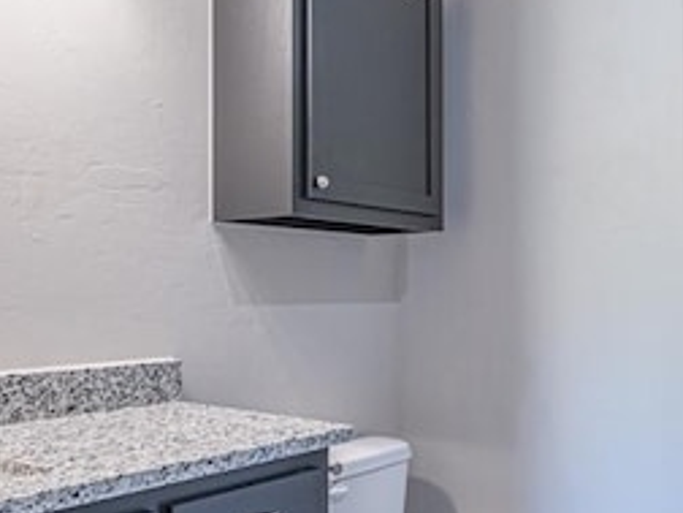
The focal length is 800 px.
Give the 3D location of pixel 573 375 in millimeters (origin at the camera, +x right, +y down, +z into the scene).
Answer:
(635, 325, 2103)

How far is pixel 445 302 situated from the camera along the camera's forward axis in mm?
2399

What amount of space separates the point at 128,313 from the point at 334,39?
0.78m

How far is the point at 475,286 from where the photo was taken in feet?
7.64

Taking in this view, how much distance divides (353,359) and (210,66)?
90 cm

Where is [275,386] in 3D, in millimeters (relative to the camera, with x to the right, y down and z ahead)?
(-161, 342, 2140)

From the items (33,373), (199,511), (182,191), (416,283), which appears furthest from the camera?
(416,283)

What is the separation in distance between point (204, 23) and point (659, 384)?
4.71ft

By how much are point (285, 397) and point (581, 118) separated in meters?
1.09

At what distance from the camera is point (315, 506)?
1436 millimetres

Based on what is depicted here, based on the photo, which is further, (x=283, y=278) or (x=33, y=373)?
(x=283, y=278)

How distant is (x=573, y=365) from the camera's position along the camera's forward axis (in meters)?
2.10

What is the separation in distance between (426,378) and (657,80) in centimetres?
110

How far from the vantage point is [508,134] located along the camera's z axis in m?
2.27

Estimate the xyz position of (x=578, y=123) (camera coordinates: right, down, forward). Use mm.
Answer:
(647, -359, 2110)

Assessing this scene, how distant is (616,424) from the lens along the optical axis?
6.59 feet

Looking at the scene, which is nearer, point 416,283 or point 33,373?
point 33,373

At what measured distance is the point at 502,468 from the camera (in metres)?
2.25

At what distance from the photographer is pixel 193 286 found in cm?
199

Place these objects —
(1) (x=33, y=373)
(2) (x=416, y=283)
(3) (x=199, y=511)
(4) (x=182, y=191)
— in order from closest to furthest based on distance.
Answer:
(3) (x=199, y=511)
(1) (x=33, y=373)
(4) (x=182, y=191)
(2) (x=416, y=283)

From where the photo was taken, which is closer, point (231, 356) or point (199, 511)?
point (199, 511)

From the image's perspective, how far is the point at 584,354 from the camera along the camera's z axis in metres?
2.08

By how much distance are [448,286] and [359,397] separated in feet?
1.39
